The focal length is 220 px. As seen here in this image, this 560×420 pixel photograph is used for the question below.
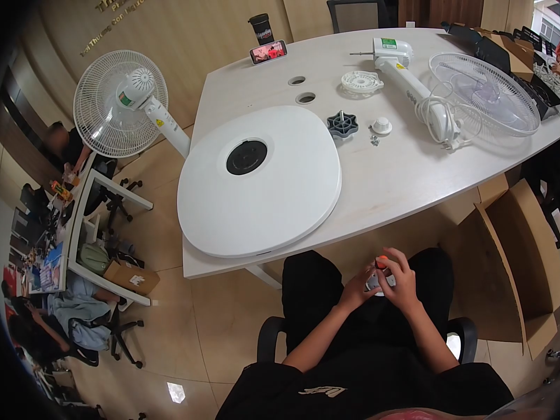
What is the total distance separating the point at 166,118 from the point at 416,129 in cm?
79.5

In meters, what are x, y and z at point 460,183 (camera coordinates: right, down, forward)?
(0.385, -0.050, 0.342)

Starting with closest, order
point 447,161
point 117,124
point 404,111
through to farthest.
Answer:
point 447,161
point 404,111
point 117,124

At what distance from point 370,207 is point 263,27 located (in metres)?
0.818

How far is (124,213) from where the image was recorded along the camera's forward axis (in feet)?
5.250

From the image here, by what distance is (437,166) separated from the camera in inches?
14.72

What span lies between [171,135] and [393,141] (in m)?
0.734

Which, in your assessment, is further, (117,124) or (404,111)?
(117,124)

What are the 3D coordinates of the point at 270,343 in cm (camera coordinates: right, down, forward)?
(-3.4, 35.0, 48.9)

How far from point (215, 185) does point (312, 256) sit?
45.0 cm

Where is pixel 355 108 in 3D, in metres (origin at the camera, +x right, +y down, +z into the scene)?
(0.197, -0.271, 0.506)

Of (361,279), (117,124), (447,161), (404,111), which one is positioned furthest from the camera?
(117,124)

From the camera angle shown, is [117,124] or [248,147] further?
[117,124]

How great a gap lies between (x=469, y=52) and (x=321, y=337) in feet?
4.532

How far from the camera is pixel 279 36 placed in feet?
4.117

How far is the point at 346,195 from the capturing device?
410 mm

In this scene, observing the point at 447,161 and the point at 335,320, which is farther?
the point at 335,320

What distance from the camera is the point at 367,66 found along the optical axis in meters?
0.575

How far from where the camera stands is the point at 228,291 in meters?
1.168

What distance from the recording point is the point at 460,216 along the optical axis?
2.516 ft

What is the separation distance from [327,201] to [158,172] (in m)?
1.815

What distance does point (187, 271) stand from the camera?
439 mm

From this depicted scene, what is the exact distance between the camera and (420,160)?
39.4 cm
